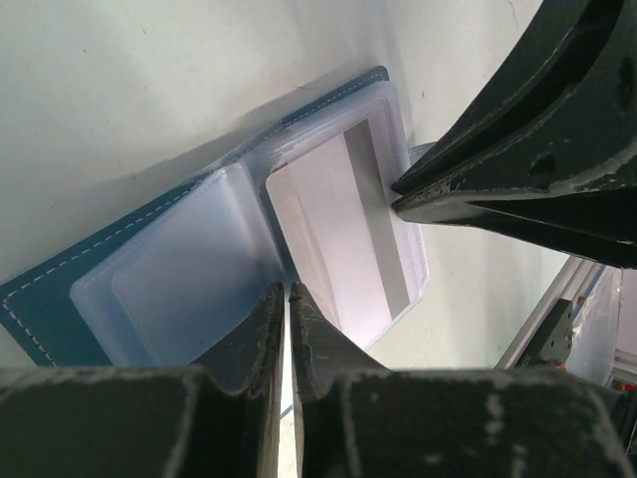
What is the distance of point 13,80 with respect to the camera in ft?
0.30

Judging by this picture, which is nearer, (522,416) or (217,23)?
(522,416)

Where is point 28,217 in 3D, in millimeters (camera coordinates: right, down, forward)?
(-70, -5, 98)

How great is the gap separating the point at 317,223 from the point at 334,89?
0.174 feet

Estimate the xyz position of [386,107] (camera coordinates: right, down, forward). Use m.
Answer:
(0.026, -0.050, 0.165)

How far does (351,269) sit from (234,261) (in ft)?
0.16

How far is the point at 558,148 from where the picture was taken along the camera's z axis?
0.09m

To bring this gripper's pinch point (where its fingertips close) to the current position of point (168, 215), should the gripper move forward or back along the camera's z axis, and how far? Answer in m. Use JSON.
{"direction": "back", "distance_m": 0.029}

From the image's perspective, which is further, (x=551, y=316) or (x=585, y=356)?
(x=585, y=356)

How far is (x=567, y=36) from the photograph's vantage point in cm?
9.2

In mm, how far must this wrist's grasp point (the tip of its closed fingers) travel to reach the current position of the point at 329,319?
24

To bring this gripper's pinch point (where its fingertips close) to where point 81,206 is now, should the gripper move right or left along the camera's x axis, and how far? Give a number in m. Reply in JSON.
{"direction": "left", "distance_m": 0.050}

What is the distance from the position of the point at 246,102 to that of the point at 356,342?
101 millimetres

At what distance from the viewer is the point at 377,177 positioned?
167mm

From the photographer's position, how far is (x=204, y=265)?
130mm

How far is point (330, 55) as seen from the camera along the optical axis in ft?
0.52

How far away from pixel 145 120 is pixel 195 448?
0.10 metres

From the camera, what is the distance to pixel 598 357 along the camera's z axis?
56.3 cm

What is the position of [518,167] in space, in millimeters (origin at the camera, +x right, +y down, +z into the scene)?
(48, -17, 106)

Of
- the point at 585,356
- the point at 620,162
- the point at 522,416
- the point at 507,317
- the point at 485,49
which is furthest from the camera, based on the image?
the point at 585,356

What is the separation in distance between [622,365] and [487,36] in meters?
0.59

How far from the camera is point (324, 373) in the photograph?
74mm

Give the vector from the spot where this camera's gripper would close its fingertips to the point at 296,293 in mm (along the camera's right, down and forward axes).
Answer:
(4, -2, -18)

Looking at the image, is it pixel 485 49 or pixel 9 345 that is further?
pixel 485 49

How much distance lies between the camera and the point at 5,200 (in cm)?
9.4

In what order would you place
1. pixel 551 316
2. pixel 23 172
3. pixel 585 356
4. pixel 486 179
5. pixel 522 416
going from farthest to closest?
pixel 585 356, pixel 551 316, pixel 486 179, pixel 23 172, pixel 522 416

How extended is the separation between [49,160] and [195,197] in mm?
39
